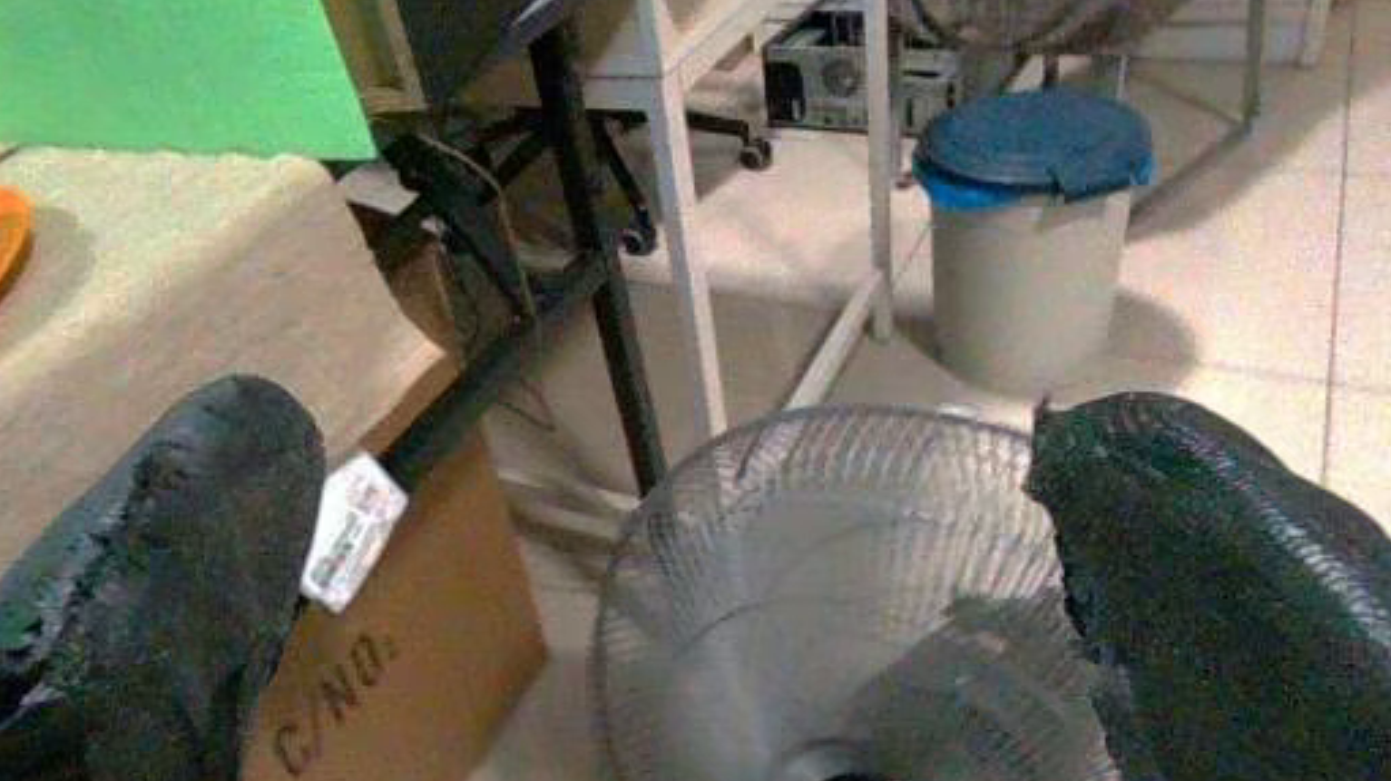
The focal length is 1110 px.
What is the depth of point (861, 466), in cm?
58.1
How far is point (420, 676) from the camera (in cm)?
89.6
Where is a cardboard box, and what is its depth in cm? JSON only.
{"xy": [385, 700], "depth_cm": 86.2}
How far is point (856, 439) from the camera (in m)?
0.575
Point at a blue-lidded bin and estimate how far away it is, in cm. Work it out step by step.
Position in the image: (1027, 175)
Edge pixels: (932, 256), (1126, 232)
Apparent span = √((1126 − 932)² + (256 − 232)²) = 195 px
Actual span ≈ 19.9 cm
Depth = focal length × actual span ÷ apparent span = 1110 × 19.9 ÷ 195 = 113.3 cm
